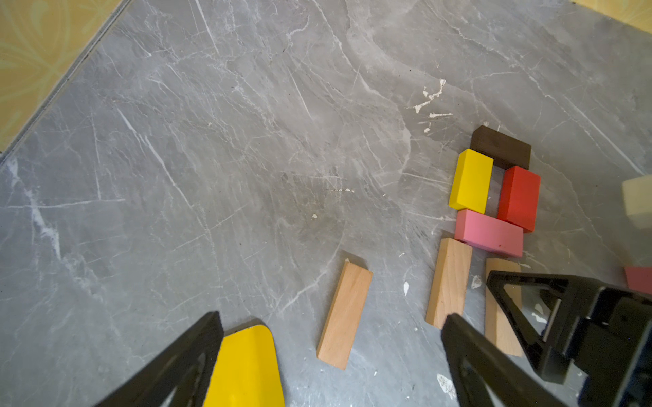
1. How broad is the dark brown brick near (x=501, y=147)?
3.4 centimeters
2. how big is the red brick near (x=518, y=198) lengthwise
6.0 centimeters
